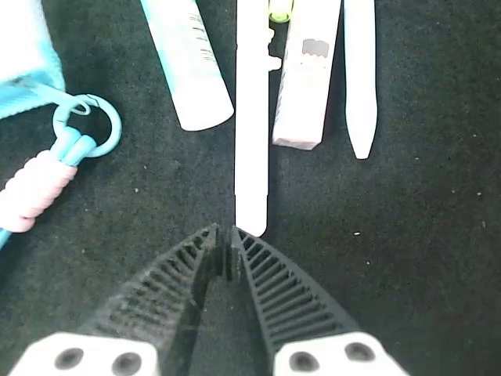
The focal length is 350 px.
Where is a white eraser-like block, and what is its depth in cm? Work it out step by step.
Pixel: (308, 77)
Endpoints: (282, 69), (329, 76)
Size in pixels = √((329 - 282)² + (76 - 69)²) = 48 px
True size ≈ 1.9 cm
Depth = focal length · true size / size in pixels = 350 · 1.9 / 48 = 13.9 cm
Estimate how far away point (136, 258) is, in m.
0.145
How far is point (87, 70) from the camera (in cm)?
14.8
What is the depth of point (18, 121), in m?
0.150
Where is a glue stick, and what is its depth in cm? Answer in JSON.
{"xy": [188, 63], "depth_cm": 13.6}
